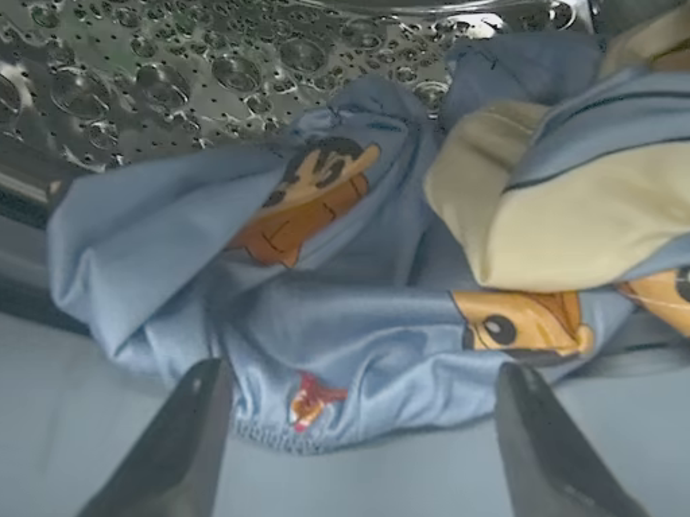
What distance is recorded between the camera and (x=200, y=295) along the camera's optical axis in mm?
148

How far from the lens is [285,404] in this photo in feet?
0.480

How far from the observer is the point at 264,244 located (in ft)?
0.523

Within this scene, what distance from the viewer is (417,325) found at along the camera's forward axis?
14.9 centimetres

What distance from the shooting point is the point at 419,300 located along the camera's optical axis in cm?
15.0

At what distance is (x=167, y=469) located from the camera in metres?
0.084

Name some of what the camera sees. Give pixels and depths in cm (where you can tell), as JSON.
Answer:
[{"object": "clothes", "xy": [364, 295], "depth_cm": 15.1}, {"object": "drum", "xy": [66, 39]}]

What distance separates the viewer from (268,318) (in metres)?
0.152

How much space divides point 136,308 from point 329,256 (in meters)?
0.046

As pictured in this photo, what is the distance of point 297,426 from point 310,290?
31mm

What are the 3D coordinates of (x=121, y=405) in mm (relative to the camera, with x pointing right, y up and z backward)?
(-51, -34, -152)

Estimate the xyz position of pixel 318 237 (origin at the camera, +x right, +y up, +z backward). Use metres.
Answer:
(-0.006, 0.005, -0.161)

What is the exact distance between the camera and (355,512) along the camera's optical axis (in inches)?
5.92
